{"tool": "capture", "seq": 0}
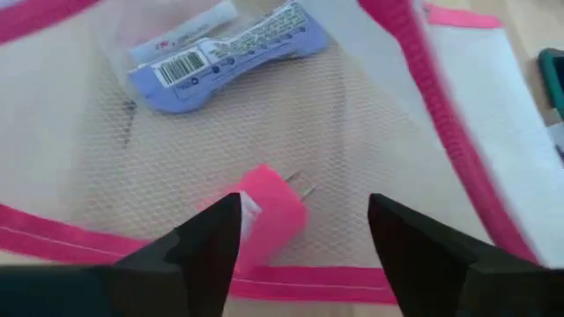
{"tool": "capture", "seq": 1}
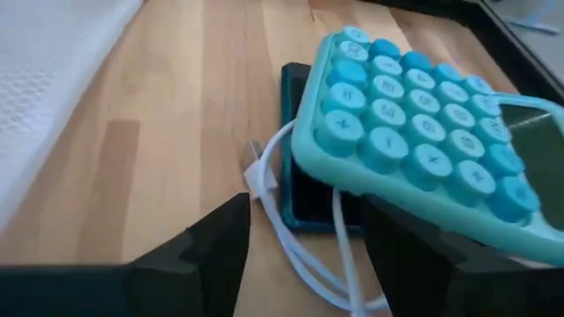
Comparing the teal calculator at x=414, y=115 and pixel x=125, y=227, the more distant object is the teal calculator at x=414, y=115.
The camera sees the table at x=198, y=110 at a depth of 15.9 centimeters.
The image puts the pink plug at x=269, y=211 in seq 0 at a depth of 15.1 centimeters.
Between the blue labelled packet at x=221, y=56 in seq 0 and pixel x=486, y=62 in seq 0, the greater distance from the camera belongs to pixel x=486, y=62 in seq 0.
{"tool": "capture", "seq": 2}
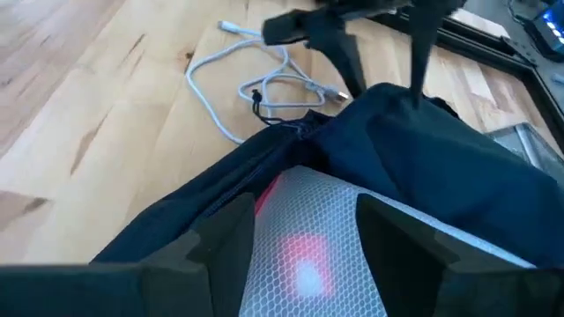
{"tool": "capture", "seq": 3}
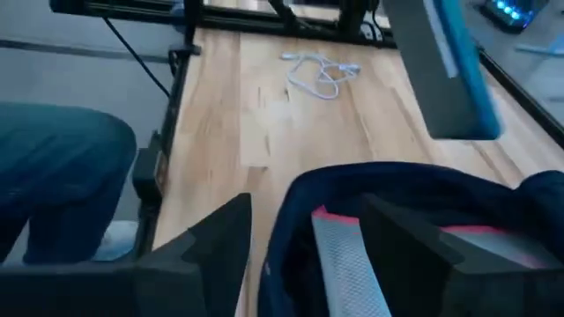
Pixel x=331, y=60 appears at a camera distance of 62.8 centimeters.
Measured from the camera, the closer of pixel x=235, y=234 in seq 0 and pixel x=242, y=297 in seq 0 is pixel x=235, y=234 in seq 0.
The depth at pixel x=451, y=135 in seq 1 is 13.4 centimeters.
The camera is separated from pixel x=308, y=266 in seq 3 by 31.2 centimeters.
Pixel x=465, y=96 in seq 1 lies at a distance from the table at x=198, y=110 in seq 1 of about 14.5 centimeters.
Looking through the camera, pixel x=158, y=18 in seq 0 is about 20.0 centimeters away.
